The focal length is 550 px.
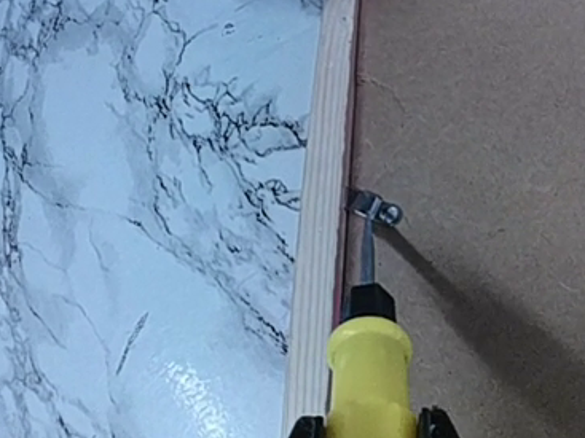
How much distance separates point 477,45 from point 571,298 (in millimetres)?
99

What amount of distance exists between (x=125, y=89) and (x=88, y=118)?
0.081ft

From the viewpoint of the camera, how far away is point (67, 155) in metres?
0.265

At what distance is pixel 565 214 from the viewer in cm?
15.8

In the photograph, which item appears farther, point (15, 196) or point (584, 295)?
point (15, 196)

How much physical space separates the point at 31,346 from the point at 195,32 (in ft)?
0.559

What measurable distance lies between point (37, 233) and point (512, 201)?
216 mm

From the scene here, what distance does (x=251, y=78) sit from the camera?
23.8 centimetres

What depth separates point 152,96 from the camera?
0.256m

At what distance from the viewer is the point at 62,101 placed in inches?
11.12

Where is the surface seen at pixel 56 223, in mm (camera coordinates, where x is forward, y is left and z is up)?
(251, 114, -4)

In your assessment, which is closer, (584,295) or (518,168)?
(584,295)

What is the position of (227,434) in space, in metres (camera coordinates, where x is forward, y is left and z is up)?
(0.187, 0.025, -0.077)

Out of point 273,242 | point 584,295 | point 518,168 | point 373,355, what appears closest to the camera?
point 373,355

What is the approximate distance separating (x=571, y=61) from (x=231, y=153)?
0.455 feet

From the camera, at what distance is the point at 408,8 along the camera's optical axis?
205 millimetres

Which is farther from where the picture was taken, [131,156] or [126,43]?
[126,43]

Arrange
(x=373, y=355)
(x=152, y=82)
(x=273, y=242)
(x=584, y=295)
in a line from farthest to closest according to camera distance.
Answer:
(x=152, y=82) > (x=273, y=242) > (x=584, y=295) > (x=373, y=355)

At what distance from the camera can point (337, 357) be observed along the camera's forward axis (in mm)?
109

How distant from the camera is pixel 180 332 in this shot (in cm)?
20.7

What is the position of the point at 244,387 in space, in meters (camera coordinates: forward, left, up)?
(0.190, 0.018, -0.060)

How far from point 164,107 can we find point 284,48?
0.063 metres

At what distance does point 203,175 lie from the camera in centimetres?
22.8
